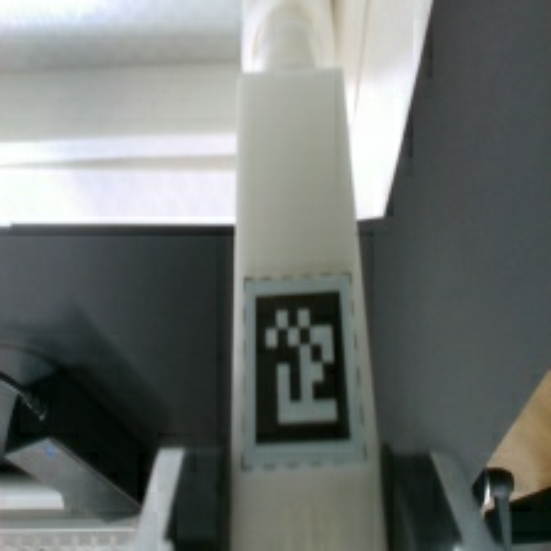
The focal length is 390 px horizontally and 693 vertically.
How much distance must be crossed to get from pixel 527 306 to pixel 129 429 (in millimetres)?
334

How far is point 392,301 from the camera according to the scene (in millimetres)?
271

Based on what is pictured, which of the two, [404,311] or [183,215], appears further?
[404,311]

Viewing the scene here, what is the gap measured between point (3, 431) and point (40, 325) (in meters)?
0.131

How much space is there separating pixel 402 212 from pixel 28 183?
7.47 inches

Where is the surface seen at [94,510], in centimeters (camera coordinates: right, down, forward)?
(-17.5, 12.7, 36.9)

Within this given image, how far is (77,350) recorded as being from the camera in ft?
0.965

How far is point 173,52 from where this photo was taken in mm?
169

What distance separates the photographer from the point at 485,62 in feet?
0.593

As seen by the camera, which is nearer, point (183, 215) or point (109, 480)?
point (183, 215)

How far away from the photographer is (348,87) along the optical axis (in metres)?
0.150

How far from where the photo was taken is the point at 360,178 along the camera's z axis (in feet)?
0.563

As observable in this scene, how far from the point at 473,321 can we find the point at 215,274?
0.188 m

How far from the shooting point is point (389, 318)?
28.1cm

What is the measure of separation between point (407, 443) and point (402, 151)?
9.27 inches

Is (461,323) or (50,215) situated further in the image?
(461,323)

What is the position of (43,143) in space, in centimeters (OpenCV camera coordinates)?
(-9.6, -2.9, 15.8)

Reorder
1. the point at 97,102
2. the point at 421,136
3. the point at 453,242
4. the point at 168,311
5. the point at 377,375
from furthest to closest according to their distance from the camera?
the point at 377,375, the point at 168,311, the point at 453,242, the point at 421,136, the point at 97,102

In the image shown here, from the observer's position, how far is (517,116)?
196 millimetres

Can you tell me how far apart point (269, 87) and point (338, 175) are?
21 millimetres

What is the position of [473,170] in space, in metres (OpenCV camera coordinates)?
(0.106, -0.031, 0.214)

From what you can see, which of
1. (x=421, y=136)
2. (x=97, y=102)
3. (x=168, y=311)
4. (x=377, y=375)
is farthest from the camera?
(x=377, y=375)

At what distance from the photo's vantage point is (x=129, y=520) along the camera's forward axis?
1.290 feet
